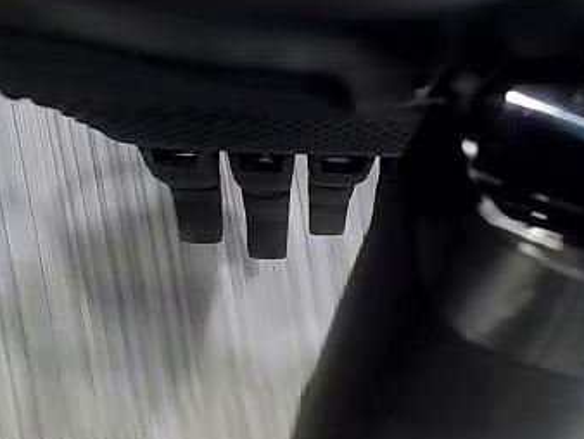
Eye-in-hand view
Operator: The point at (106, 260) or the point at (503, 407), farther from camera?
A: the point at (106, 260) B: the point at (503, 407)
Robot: A
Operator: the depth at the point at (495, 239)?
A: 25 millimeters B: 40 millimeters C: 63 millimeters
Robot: C
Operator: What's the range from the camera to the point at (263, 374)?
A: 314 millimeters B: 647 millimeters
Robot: B
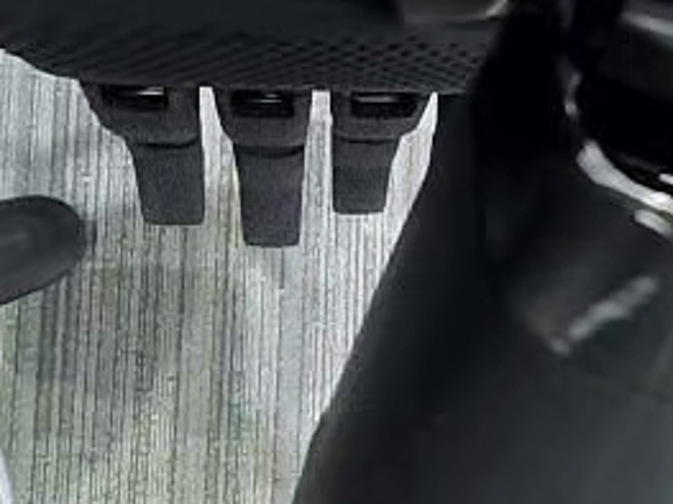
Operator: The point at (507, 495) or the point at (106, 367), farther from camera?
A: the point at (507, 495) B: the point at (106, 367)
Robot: B
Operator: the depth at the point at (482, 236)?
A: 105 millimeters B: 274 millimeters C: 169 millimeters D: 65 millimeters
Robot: D
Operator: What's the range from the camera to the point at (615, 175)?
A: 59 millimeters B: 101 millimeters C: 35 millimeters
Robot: A
